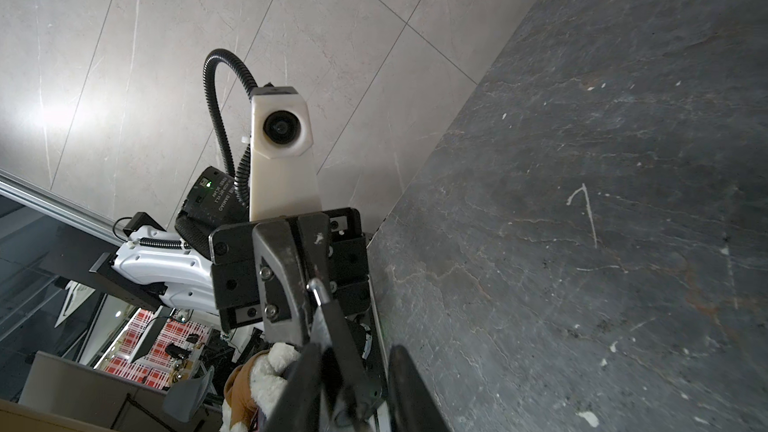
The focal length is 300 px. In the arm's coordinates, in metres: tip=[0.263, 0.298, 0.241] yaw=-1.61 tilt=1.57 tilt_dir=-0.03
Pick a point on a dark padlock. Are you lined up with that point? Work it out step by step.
Dark padlock: pixel (344, 358)
Spot straight below the gripper: below the image
Error right in the image: about 0.004 m
Error up in the image: about -0.006 m (measured parallel to the ground, though from here the point appears above the landing spot)
Image right, in the arm's axes = (cos(yaw), sin(yaw)) = (cos(-1.61), sin(-1.61)) = (-0.039, -0.999)
Image up, in the arm's axes = (-sin(yaw), cos(yaw)) = (0.999, -0.039)
Move = error right * image right + error up * image up = 0.004 * (-0.039, -0.999) + (-0.006) * (0.999, -0.039) = (-0.006, -0.004) m
Goal = tip + move = (0.263, 0.298) + (-0.006, -0.004) = (0.257, 0.294) m
Distance to move = sqrt((-0.006)^2 + (-0.004)^2) = 0.007 m
Lined up (within 0.02 m)? 0.007 < 0.02, so yes
